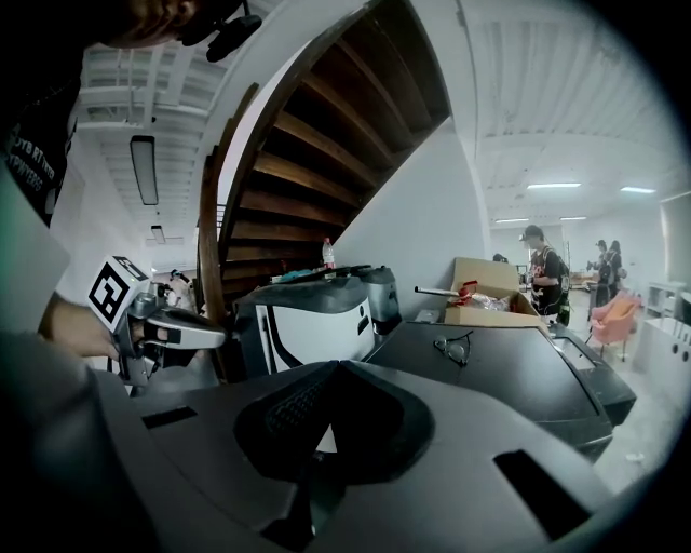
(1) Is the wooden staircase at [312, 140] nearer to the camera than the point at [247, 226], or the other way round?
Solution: It's the wooden staircase at [312, 140].
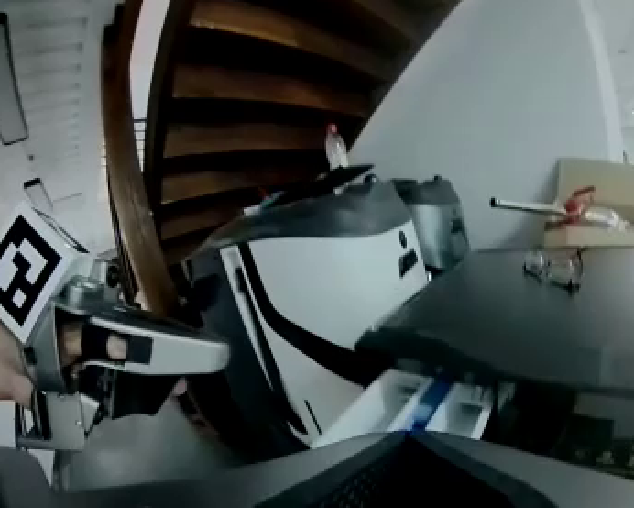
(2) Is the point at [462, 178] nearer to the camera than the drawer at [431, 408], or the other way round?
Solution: It's the drawer at [431, 408].
